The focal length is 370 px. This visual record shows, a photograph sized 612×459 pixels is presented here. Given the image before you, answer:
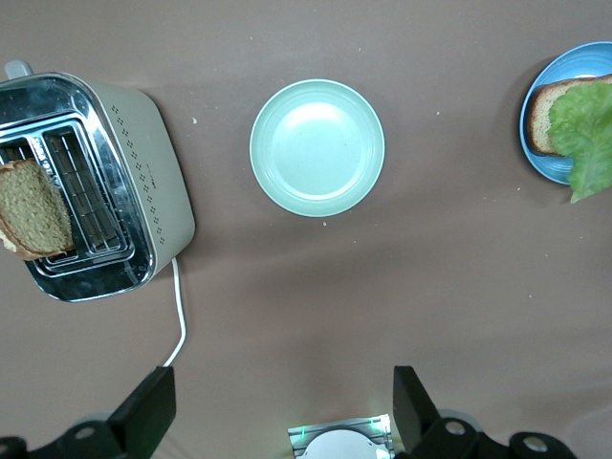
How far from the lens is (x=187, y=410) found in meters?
0.702

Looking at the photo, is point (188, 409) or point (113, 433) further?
point (188, 409)

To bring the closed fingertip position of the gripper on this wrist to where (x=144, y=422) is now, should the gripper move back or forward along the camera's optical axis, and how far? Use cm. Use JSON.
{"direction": "back", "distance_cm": 4.1}

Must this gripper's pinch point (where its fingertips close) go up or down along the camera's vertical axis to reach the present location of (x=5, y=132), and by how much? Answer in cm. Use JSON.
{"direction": "up", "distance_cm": 16.8}

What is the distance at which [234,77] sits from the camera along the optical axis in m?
0.542

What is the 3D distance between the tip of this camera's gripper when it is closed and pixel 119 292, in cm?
35.1

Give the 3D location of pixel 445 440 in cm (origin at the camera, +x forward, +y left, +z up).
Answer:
(9.9, -3.6, -5.6)

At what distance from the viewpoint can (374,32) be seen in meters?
0.526

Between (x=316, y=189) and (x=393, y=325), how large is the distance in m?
0.278

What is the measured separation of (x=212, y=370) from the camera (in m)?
0.677

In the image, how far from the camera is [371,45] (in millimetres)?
530

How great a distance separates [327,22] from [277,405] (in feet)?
2.154

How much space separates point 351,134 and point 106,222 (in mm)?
351

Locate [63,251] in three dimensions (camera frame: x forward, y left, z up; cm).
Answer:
(42.2, 28.2, -2.1)

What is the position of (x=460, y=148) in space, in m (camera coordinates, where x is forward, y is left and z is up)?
(0.570, -0.234, 0.131)

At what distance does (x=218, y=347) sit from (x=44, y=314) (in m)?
0.310

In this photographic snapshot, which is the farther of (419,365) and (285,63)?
(419,365)

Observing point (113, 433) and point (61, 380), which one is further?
point (61, 380)

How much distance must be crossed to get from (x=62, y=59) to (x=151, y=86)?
131 mm

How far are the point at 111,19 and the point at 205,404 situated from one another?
657 mm

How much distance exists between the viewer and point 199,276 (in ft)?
2.055

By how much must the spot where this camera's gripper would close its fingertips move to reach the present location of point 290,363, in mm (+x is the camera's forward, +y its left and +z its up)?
(510, 25, -175)

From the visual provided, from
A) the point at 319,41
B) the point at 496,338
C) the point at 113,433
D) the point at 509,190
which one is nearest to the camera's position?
the point at 113,433

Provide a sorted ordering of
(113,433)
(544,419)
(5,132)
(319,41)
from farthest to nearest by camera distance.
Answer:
(544,419)
(319,41)
(5,132)
(113,433)

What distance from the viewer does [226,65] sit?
0.537m

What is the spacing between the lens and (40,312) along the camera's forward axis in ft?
2.115

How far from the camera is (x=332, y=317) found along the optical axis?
64.8 cm
